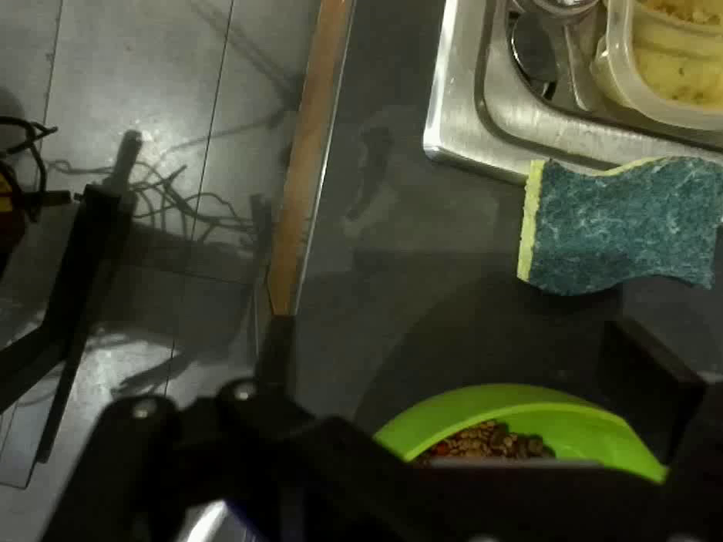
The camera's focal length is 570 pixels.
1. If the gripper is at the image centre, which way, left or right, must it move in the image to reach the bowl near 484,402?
right
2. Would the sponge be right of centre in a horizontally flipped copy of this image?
no
